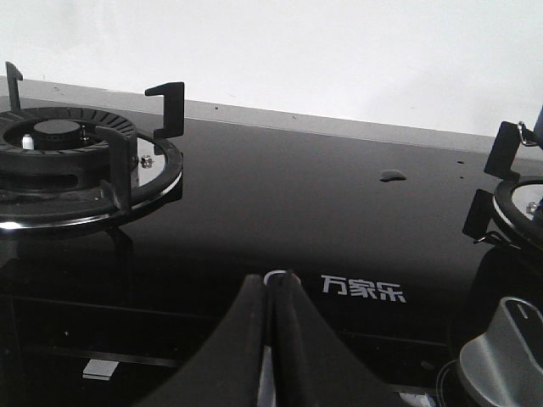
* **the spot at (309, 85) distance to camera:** 54.8 cm.
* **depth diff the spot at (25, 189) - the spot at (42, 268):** 4.9 cm.
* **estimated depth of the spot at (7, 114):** 32.7 cm.
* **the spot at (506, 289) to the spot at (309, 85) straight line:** 36.4 cm.
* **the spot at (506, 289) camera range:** 25.5 cm.
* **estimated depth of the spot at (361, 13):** 50.7 cm.
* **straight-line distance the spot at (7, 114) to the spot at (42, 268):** 16.0 cm.
